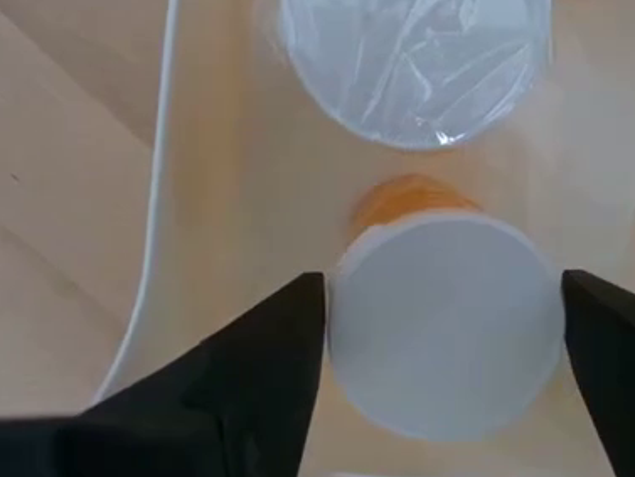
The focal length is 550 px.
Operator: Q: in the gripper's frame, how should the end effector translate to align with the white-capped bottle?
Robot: left: 0 inches, up: 2 inches
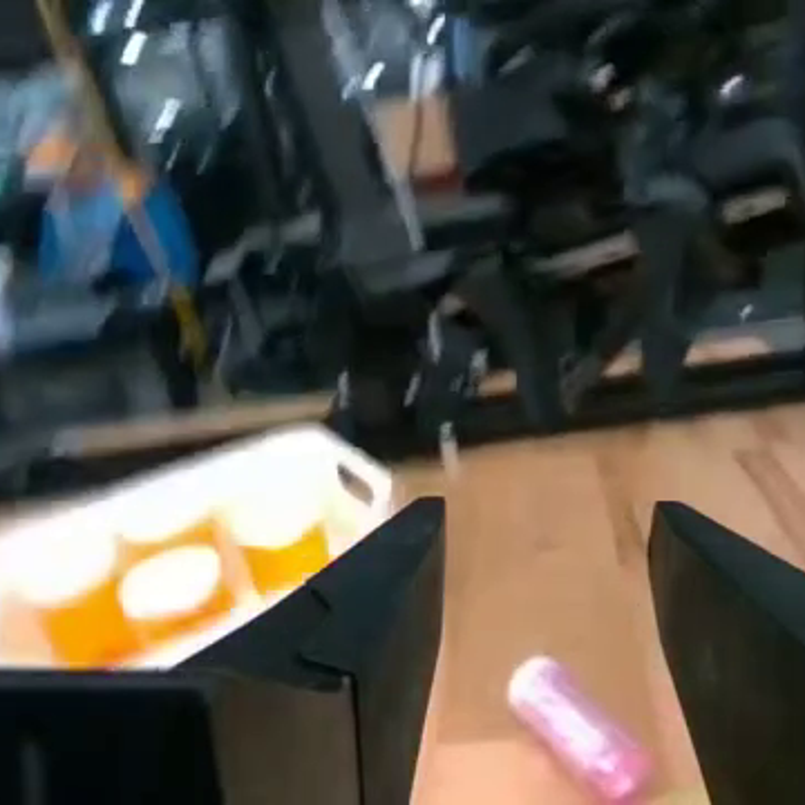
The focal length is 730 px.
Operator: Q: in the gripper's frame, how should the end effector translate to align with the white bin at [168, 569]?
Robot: left: 6 inches, down: 5 inches
